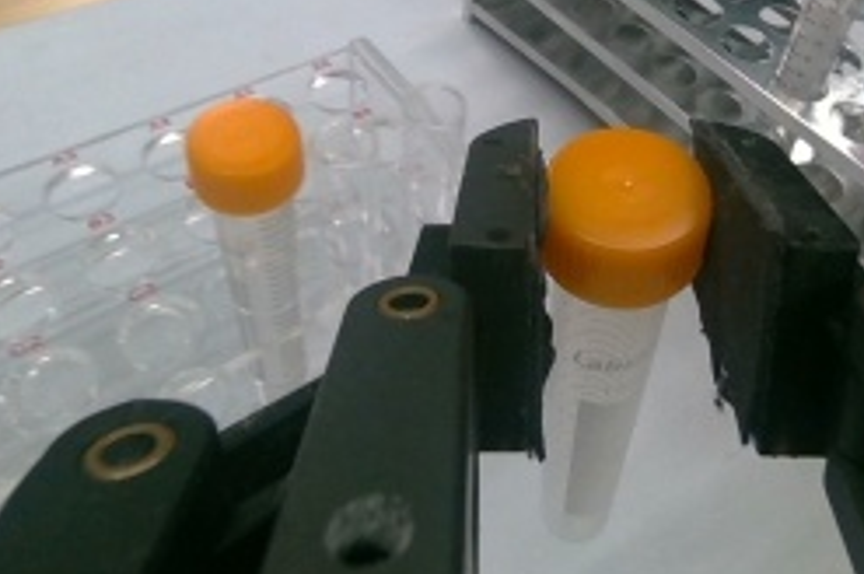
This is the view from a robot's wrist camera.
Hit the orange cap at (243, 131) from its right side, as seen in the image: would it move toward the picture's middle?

no

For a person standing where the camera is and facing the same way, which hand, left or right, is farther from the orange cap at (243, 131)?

right

